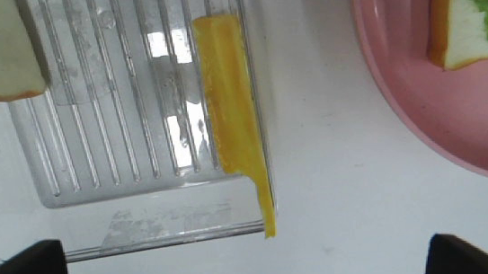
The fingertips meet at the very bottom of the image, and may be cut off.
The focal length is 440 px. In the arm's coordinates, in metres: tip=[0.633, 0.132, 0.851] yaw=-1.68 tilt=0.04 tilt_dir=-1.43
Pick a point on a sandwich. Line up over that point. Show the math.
Sandwich: pixel (483, 4)
Where the gripper would land: (234, 141)
Offset right in the picture ≈ 0.106 m
Offset up in the picture ≈ 0.067 m
Picture right, in the arm's axes = (cos(yaw), sin(yaw)) = (cos(-1.68), sin(-1.68)) = (-0.109, -0.994)
Picture up, in the arm's axes = (-sin(yaw), cos(yaw)) = (0.994, -0.109)
Move = offset right * picture right + offset up * picture up = 0.106 * (-0.109, -0.994) + 0.067 * (0.994, -0.109) = (0.055, -0.113) m
Goal = tip + move = (0.633, 0.132) + (0.055, -0.113) = (0.688, 0.019) m
Distance to move = sqrt(0.055^2 + (-0.113)^2) = 0.126 m
Lined up before the move (within 0.02 m)? 0.126 >= 0.02, so no
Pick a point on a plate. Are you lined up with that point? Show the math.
Plate: pixel (473, 113)
Where the gripper would land: (234, 141)
Offset right in the picture ≈ 0.123 m
Offset up in the picture ≈ 0.014 m
Picture right, in the arm's axes = (cos(yaw), sin(yaw)) = (cos(-1.68), sin(-1.68)) = (-0.109, -0.994)
Picture up, in the arm's axes = (-sin(yaw), cos(yaw)) = (0.994, -0.109)
Move = offset right * picture right + offset up * picture up = 0.123 * (-0.109, -0.994) + 0.014 * (0.994, -0.109) = (0.001, -0.124) m
Goal = tip + move = (0.633, 0.132) + (0.001, -0.124) = (0.634, 0.008) m
Distance to move = sqrt(0.001^2 + (-0.124)^2) = 0.124 m
Lined up (within 0.02 m)? 0.124 >= 0.02, so no
